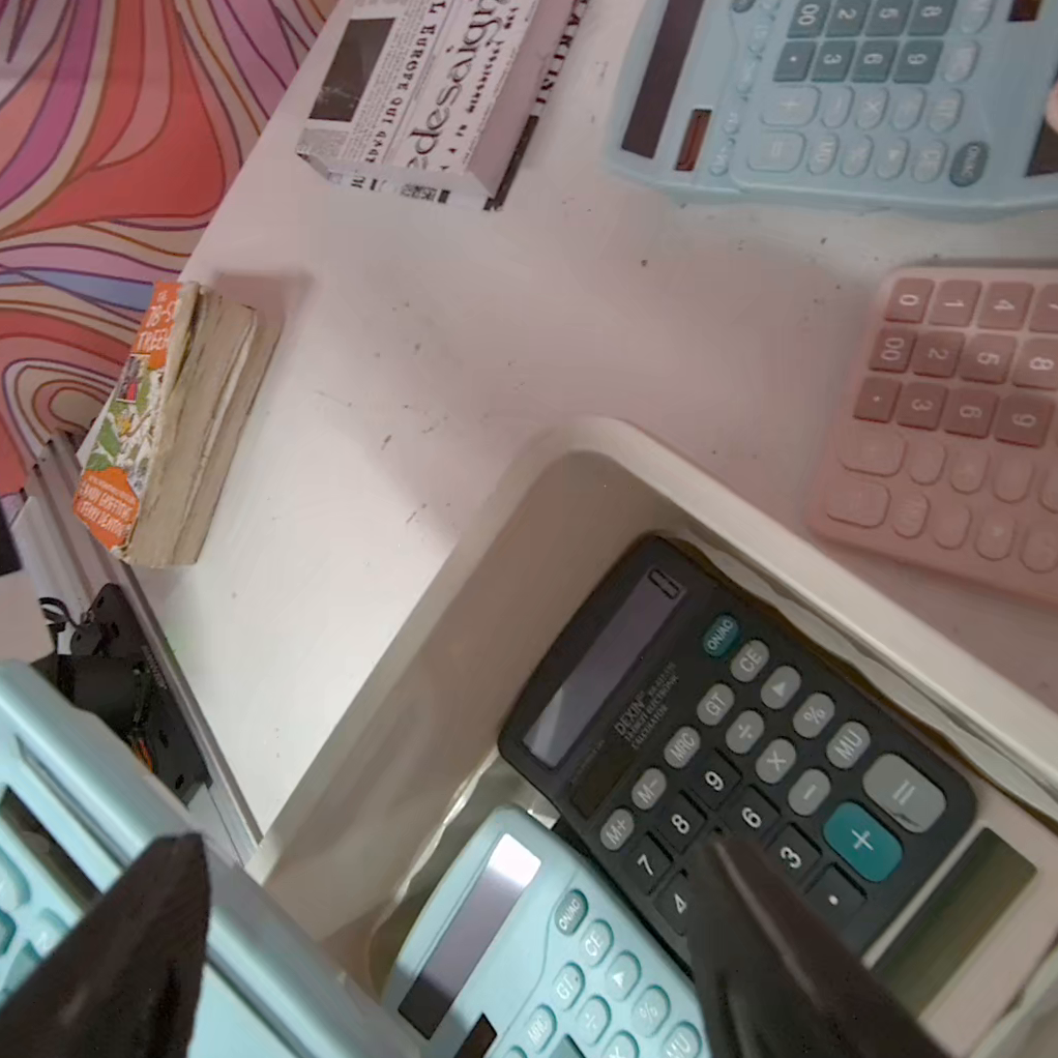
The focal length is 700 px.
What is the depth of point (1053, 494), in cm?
25.3
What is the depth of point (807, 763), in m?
0.258
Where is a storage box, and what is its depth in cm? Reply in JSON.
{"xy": [444, 32], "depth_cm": 46.8}
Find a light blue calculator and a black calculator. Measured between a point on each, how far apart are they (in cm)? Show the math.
Light blue calculator: pixel (844, 80), depth: about 32.0 cm
Black calculator: pixel (685, 723), depth: about 28.3 cm
Gap across the image: about 27.8 cm
Depth gap = 32.0 - 28.3 = 3.7 cm
Straight-line distance = sqrt(gap across the image^2 + depth gap^2) = sqrt(27.8^2 + 3.7^2) = 28.0 cm
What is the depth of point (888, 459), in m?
0.290
